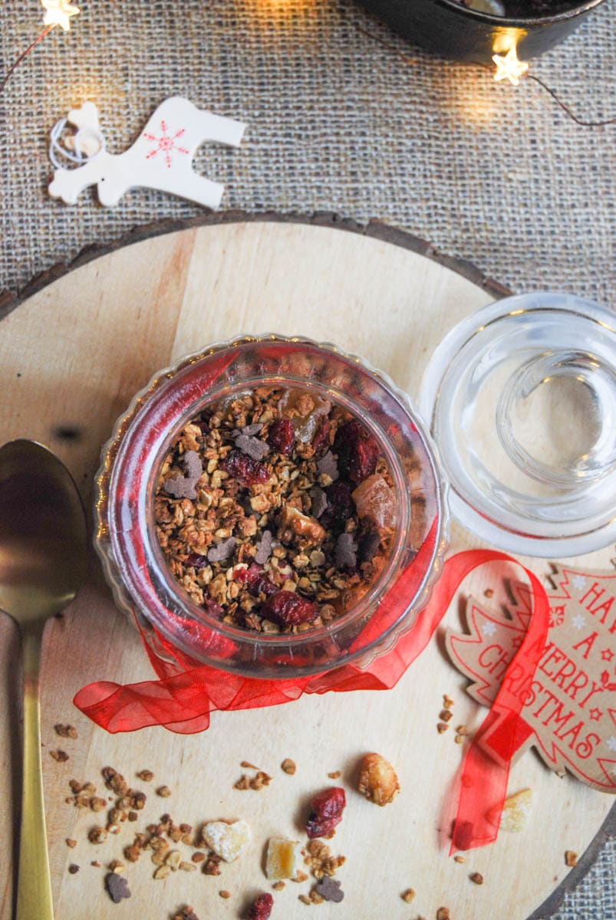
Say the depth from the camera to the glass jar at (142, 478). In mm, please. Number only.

417

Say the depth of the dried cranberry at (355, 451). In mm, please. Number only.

424

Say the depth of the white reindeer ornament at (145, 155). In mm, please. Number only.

479

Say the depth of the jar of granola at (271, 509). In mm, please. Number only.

427

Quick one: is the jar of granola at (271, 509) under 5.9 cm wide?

no

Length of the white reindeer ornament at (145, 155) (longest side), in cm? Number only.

6.5

